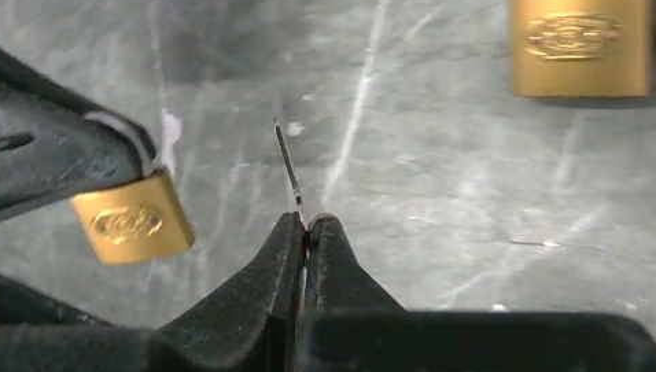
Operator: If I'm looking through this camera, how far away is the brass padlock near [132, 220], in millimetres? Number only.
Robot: 212
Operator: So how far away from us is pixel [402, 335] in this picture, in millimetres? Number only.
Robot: 34
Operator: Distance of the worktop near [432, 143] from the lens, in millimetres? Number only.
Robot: 206
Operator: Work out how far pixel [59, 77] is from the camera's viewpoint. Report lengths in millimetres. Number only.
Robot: 346
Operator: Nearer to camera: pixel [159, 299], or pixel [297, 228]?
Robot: pixel [297, 228]
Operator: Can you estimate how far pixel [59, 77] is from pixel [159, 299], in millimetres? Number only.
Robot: 142
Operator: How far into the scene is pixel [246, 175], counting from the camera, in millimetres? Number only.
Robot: 268
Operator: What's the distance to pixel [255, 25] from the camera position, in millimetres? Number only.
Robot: 243
